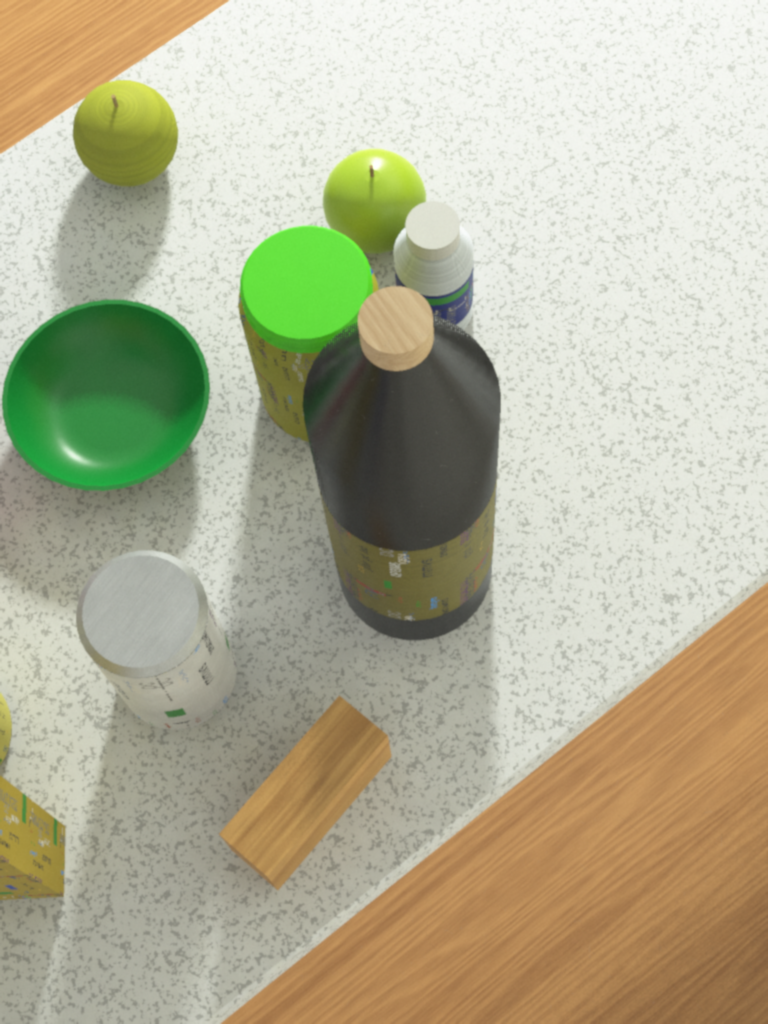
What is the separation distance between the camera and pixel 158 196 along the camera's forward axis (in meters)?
1.05

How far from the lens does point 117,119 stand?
1.01 m

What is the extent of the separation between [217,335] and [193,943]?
35.8 centimetres

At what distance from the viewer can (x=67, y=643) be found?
95.7cm

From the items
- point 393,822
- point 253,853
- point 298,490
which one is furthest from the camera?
point 298,490

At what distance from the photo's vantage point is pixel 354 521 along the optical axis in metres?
0.79

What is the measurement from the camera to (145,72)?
108.8 centimetres

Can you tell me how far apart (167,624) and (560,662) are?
23.5cm

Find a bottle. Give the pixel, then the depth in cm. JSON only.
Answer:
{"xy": [437, 261], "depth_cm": 93.5}

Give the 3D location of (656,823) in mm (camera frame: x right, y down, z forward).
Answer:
(266, 304, 1645)

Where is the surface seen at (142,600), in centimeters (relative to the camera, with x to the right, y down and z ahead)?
(-12.0, 4.4, 83.5)

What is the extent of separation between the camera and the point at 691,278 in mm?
1020

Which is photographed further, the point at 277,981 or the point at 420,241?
the point at 277,981

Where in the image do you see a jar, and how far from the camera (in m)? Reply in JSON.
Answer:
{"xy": [298, 310], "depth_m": 0.874}

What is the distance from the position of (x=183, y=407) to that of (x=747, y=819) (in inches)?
34.66

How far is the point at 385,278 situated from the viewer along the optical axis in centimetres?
102.9

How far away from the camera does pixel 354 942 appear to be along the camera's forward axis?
1.62 m

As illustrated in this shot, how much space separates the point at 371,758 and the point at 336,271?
0.26 meters

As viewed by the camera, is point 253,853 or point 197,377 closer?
point 253,853
